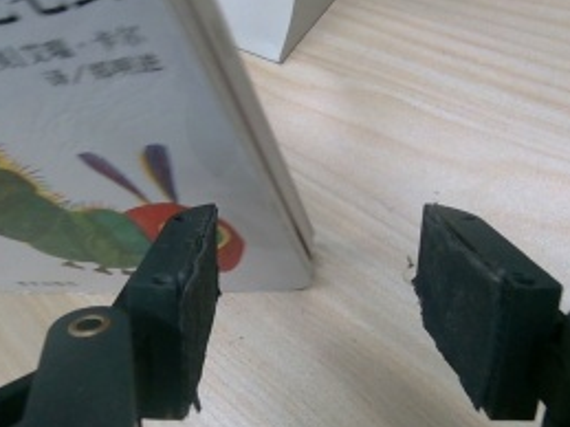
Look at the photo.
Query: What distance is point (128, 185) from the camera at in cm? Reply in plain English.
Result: The depth is 12.2 centimetres.
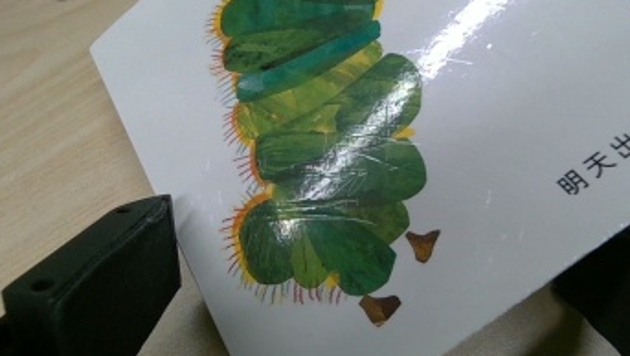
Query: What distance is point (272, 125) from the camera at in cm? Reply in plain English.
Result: The depth is 9.9 centimetres.
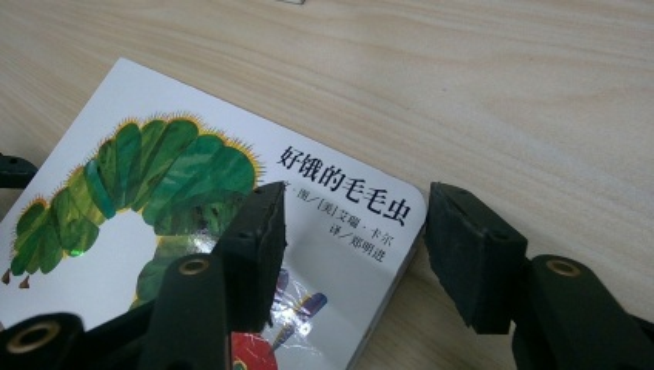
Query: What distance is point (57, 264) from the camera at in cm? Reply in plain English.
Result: The depth is 15.2 centimetres.
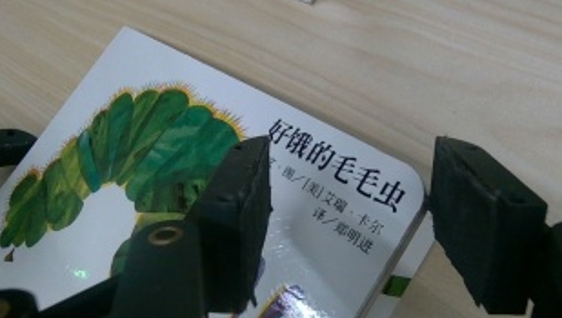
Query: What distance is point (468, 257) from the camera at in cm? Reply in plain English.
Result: The depth is 8.0 centimetres.
